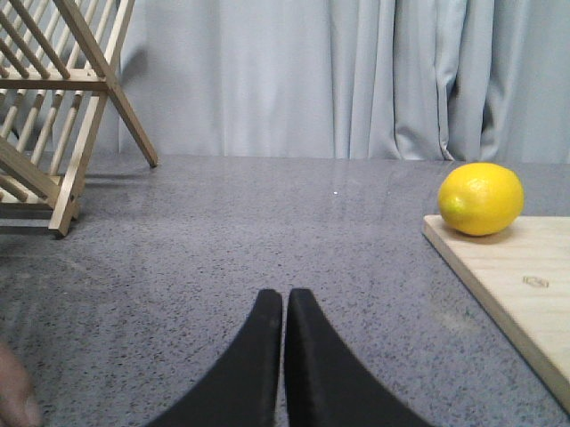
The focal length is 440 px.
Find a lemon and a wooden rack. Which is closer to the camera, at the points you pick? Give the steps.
Lemon: pixel (481, 198), depth ≈ 37.5 cm
Wooden rack: pixel (53, 107), depth ≈ 50.3 cm
Comparison: 37.5 < 50.3
Answer: lemon
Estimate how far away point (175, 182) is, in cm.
60.4
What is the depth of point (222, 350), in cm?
26.9
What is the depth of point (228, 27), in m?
0.713
